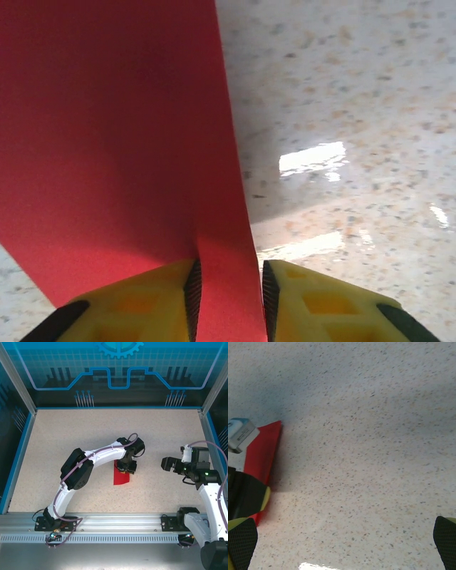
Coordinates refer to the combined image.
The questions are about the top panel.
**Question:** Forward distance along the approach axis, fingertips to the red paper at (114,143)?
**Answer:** 13 mm

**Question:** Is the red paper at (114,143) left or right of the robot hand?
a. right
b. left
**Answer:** b.

